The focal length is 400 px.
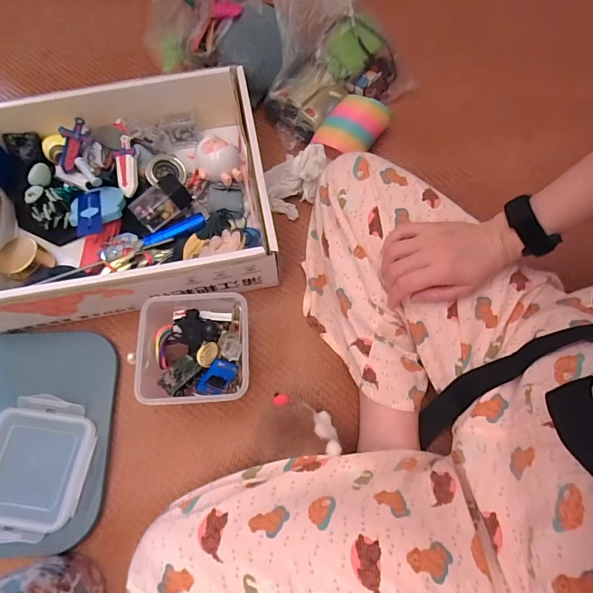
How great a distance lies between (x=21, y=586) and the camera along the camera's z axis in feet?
1.15

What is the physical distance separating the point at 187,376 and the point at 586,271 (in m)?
0.57

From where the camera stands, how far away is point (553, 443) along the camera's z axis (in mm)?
302

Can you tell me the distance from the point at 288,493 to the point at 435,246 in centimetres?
28.7

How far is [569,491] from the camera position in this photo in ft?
0.91

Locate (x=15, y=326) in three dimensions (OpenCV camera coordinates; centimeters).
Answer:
(-36.5, 3.9, 51.6)

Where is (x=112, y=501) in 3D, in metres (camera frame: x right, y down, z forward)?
(-0.219, 0.243, 0.472)

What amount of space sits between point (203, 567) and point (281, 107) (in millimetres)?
608

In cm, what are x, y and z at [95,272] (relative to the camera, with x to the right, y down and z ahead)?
(-26.9, -3.2, 53.1)

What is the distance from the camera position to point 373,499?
37.0 cm

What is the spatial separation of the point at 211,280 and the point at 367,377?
0.23 metres

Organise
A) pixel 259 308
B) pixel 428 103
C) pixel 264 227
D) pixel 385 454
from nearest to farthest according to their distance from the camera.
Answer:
pixel 385 454
pixel 264 227
pixel 259 308
pixel 428 103

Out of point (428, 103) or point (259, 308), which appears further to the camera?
point (428, 103)

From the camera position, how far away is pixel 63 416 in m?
0.48

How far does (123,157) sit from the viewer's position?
572 mm

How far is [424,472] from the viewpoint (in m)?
0.41

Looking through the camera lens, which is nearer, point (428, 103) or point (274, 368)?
point (274, 368)

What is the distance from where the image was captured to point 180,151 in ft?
2.12

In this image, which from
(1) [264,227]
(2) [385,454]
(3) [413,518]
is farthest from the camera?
(1) [264,227]

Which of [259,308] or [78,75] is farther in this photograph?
[78,75]

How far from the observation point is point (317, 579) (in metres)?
0.33

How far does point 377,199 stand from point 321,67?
28.1cm

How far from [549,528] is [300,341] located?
1.073 ft
